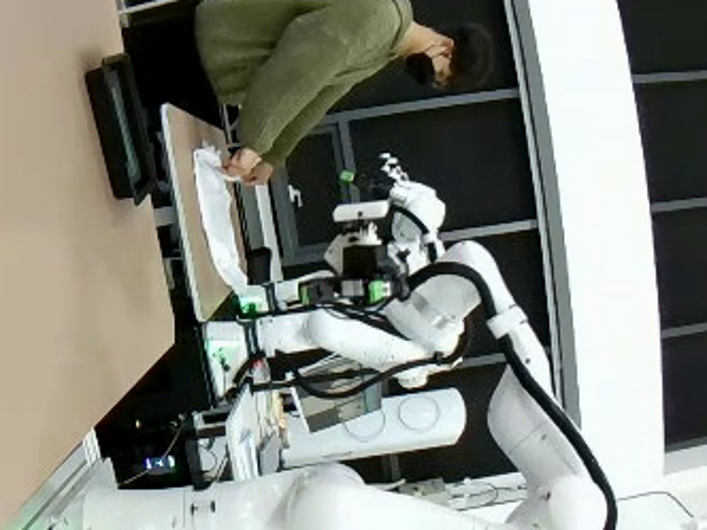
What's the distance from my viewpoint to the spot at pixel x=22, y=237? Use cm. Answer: I'd say 61.8 cm.
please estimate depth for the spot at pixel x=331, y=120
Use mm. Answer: It's 4929 mm away.
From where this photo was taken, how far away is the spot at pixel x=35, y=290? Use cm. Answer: 63.0 cm.
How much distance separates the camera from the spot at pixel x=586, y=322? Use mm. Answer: About 4958 mm from the camera.
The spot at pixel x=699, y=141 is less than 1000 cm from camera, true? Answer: Yes
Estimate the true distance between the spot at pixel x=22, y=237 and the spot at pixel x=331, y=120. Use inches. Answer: About 173.5 in, straight-line.
